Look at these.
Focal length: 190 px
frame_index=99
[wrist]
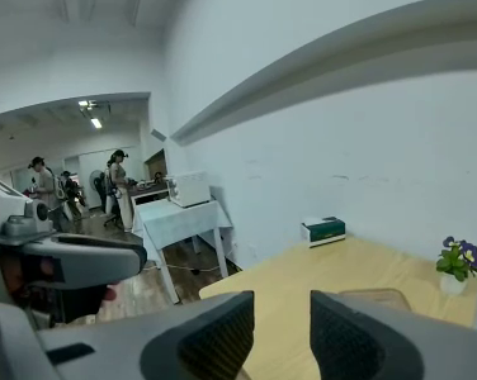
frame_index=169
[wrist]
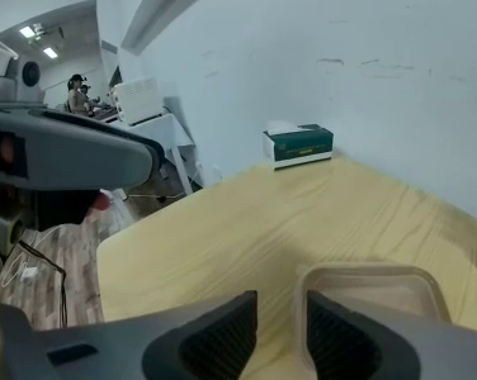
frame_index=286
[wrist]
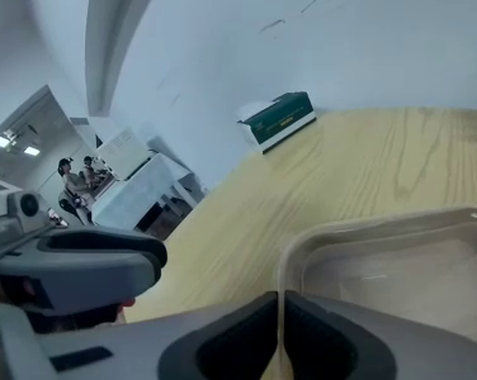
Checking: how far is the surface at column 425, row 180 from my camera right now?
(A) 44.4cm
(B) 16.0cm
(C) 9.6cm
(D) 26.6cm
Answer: B
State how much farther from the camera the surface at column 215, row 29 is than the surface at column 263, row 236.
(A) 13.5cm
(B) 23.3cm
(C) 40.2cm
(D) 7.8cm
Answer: B
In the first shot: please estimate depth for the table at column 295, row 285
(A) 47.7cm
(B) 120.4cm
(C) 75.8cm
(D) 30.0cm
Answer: A
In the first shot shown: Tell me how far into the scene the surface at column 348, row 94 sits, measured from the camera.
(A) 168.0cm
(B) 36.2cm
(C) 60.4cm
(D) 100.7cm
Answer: C
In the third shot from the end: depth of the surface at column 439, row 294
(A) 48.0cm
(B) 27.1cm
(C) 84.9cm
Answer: B
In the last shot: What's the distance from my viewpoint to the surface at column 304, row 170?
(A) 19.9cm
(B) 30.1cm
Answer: B
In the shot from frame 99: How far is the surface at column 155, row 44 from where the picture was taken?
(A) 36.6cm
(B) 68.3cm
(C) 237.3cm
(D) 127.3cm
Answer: C
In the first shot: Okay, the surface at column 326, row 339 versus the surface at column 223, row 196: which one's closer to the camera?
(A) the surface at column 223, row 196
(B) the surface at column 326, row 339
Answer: B
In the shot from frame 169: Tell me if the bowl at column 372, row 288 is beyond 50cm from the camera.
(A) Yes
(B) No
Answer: B
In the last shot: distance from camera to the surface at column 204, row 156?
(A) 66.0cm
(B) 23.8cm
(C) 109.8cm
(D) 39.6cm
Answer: C
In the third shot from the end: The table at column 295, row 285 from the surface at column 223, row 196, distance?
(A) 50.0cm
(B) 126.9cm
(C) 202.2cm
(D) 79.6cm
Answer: B
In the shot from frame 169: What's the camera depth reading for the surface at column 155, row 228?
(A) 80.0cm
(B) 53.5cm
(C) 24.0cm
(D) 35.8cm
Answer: D
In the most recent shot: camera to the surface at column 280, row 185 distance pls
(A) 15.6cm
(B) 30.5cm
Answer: B
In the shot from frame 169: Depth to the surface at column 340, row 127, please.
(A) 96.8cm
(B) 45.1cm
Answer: B
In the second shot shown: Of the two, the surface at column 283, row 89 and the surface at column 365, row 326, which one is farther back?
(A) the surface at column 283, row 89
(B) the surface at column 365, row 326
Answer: A
